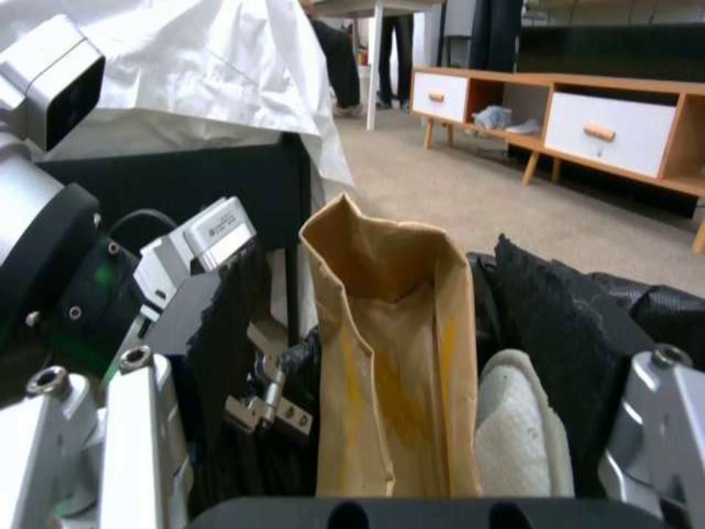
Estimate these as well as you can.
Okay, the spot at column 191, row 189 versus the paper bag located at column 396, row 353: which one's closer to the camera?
the paper bag located at column 396, row 353

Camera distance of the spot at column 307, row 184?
24.9 inches

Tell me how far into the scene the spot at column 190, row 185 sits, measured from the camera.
21.6 inches

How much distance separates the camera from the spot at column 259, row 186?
23.4 inches

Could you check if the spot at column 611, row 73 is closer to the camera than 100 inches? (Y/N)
Y

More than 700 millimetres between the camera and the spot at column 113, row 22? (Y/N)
N

